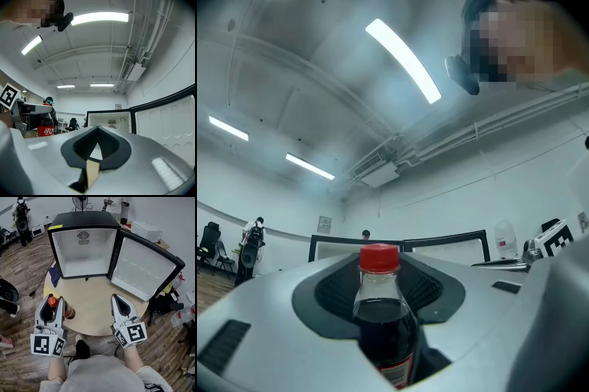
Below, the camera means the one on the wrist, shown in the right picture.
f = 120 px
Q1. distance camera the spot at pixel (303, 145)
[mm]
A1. Depth: 2265 millimeters.

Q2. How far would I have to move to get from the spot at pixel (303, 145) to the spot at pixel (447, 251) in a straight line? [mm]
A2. Estimated: 3411 millimeters.

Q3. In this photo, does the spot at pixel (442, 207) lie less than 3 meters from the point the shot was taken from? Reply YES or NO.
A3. YES

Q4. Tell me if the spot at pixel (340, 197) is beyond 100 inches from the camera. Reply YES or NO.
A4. YES

